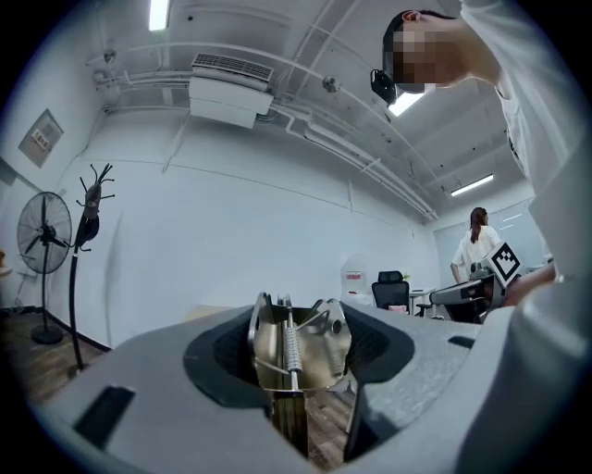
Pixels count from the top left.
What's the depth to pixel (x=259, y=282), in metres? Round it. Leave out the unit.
1.34
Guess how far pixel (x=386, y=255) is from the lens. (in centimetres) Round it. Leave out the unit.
238
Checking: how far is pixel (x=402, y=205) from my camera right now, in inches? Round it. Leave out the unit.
131
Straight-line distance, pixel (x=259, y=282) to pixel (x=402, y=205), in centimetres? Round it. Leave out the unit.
407
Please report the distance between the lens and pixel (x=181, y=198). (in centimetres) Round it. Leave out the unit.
118
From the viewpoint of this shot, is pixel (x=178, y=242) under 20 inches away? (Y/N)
N
